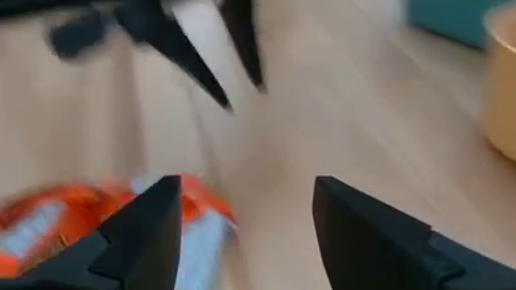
**Straight-line distance, gripper fingertips to the candy @ 77,223, in cm? Digits only.**
17.9

